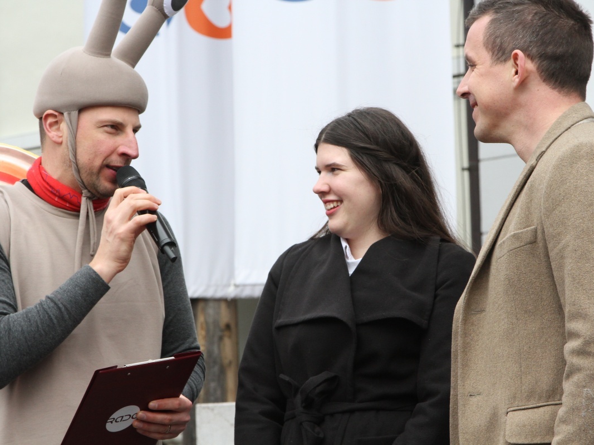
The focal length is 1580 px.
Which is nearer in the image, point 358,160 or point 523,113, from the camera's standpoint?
point 523,113

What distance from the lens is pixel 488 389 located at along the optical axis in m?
3.51

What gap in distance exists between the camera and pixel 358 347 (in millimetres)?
4574

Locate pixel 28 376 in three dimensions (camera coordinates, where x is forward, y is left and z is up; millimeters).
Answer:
(4226, 719, -413)

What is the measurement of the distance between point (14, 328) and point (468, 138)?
6.09 meters

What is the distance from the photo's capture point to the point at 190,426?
29.8ft

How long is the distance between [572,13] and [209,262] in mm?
4646

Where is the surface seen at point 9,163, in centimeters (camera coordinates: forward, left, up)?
(572, 104, 21)

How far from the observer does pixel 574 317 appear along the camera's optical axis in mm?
3041

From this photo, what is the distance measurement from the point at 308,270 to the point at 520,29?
1.51 metres

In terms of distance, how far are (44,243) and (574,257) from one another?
181cm

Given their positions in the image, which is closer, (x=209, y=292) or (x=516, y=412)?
(x=516, y=412)

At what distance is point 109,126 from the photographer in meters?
4.65

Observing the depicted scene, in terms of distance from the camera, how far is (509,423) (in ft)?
10.8

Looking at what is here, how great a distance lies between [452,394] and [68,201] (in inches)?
53.4

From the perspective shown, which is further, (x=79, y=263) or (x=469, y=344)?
(x=79, y=263)

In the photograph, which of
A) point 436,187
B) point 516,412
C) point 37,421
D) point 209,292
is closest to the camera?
point 516,412

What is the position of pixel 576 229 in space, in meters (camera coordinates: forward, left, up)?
(3.11, -0.55, -0.01)

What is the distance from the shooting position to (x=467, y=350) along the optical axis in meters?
3.70

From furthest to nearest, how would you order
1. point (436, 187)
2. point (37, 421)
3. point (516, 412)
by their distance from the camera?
point (436, 187) → point (37, 421) → point (516, 412)

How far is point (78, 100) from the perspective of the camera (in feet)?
15.0

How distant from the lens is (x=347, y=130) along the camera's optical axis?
502 cm

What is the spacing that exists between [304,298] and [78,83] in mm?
944
